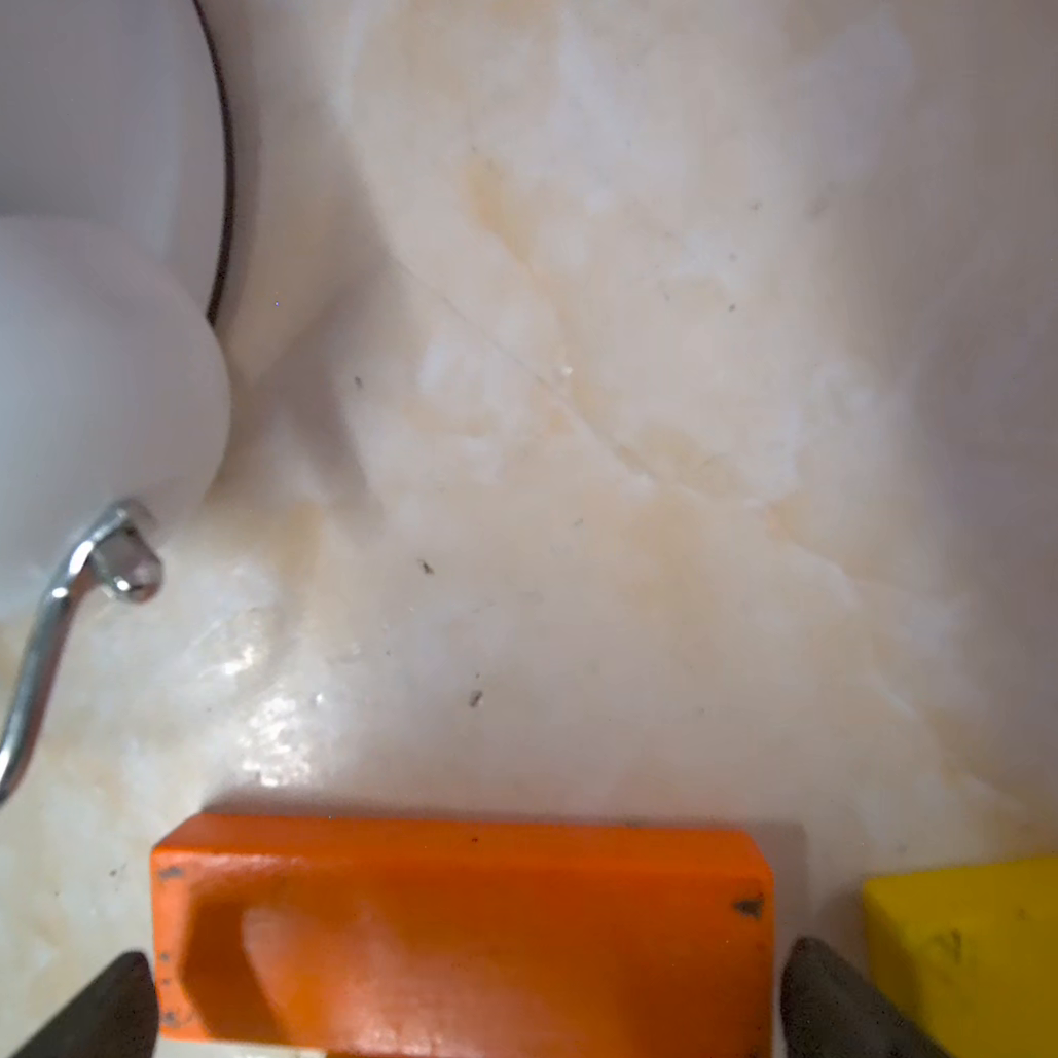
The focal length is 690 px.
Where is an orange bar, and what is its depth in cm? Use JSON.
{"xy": [488, 944], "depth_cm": 9.9}
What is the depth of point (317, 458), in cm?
11.2
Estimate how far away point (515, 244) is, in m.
0.105
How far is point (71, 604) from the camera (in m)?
0.081
